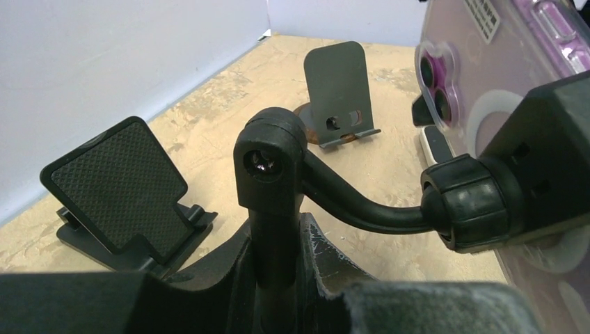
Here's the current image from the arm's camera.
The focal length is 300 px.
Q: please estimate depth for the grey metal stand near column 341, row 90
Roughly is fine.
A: Approx. 31 cm.
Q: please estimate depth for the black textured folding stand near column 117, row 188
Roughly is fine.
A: Approx. 19 cm.
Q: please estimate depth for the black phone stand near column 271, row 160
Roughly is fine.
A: Approx. 8 cm.
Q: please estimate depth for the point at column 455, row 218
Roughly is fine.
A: Approx. 9 cm.
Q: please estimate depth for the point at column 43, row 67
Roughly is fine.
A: Approx. 29 cm.
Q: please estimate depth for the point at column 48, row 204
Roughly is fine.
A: Approx. 28 cm.
